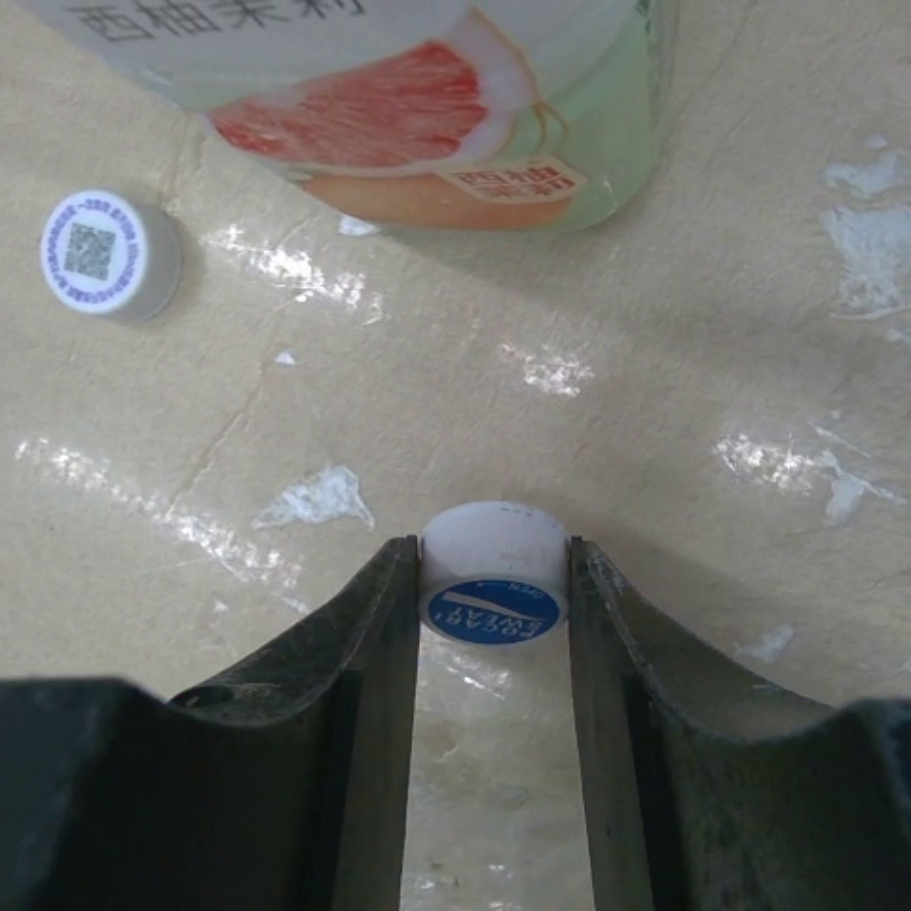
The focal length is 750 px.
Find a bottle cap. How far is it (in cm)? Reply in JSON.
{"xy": [111, 247], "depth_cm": 17.1}
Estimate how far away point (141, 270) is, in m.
0.170
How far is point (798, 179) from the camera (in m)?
0.157
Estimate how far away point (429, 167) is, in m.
0.107
